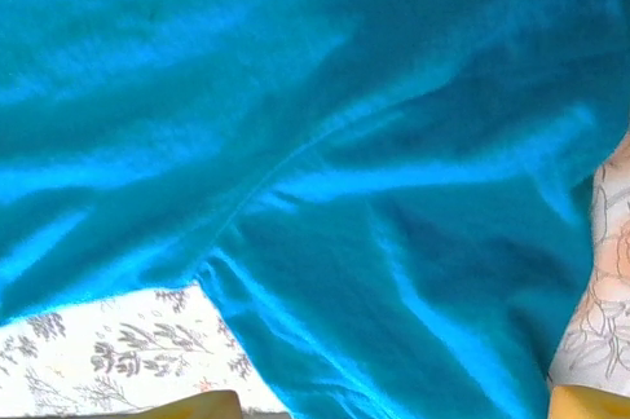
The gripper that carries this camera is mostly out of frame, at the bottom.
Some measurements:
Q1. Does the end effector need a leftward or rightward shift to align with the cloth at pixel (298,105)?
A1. left

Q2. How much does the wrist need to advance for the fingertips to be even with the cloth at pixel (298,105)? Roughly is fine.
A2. 4 inches

